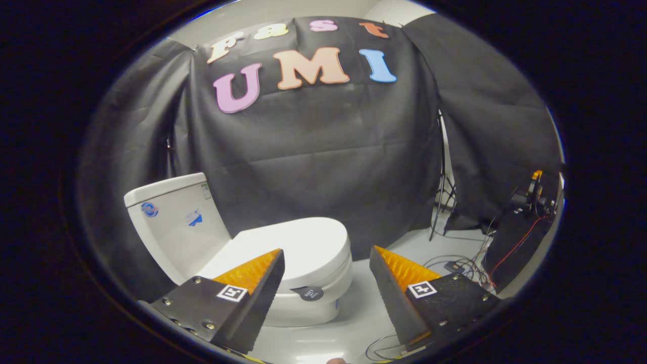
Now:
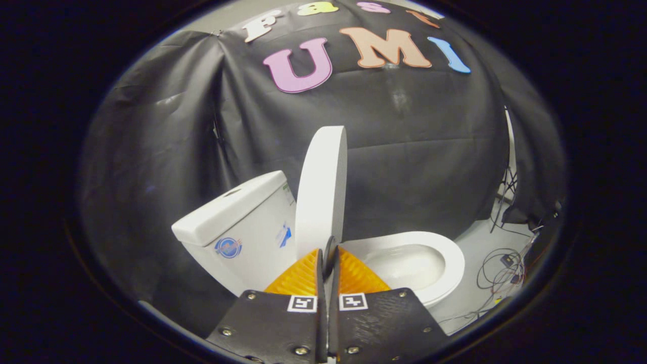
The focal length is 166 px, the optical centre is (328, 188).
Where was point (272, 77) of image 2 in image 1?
[216, 98]
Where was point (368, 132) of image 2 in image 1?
[279, 145]
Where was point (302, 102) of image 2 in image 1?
[233, 120]
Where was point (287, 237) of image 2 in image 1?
[197, 221]
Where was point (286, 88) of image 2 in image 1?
[224, 108]
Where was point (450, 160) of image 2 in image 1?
[359, 166]
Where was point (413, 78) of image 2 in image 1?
[328, 94]
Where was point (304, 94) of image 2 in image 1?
[235, 114]
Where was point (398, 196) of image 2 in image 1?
[307, 202]
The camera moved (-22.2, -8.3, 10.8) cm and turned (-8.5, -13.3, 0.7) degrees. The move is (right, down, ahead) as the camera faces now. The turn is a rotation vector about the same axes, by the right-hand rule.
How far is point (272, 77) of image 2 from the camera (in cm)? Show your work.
In image 1: (216, 98)
Lens distortion: too large to triangulate
Estimated depth ≈ 58.7 cm
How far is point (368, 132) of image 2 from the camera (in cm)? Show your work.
In image 1: (279, 145)
Lens distortion: too large to triangulate
Estimated depth ≈ 61.8 cm
